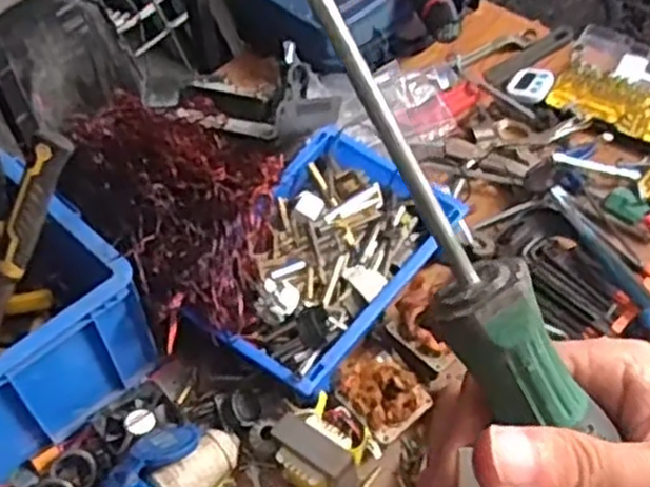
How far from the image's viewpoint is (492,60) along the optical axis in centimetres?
127.1

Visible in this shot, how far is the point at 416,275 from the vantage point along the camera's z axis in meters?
0.946

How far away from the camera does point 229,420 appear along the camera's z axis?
861mm

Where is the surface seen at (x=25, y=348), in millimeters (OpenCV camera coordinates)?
(-276, 99, 766)

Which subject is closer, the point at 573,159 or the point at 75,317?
the point at 75,317

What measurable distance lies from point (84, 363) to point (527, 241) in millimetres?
549

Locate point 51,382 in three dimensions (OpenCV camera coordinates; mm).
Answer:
(-268, 138, 808)

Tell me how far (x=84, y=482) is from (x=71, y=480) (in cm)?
1.4

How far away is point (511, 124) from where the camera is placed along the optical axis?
118.1cm

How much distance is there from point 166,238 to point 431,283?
0.333 meters

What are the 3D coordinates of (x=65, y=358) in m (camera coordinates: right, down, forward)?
(-0.253, 0.114, 0.806)

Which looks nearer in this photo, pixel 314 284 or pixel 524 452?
pixel 524 452

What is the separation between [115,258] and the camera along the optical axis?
0.806m

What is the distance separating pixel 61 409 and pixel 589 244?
0.654 m

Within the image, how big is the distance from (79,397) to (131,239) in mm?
185

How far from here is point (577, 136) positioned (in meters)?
1.164

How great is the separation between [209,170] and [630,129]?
65.8 cm

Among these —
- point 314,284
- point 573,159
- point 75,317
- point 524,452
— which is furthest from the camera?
point 573,159

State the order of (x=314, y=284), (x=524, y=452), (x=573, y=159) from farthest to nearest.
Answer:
(x=573, y=159), (x=314, y=284), (x=524, y=452)

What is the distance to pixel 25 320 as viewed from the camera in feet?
2.975

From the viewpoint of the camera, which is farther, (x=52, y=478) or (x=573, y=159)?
(x=573, y=159)

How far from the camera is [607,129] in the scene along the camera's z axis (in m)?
1.172

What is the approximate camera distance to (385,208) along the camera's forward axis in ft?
3.180
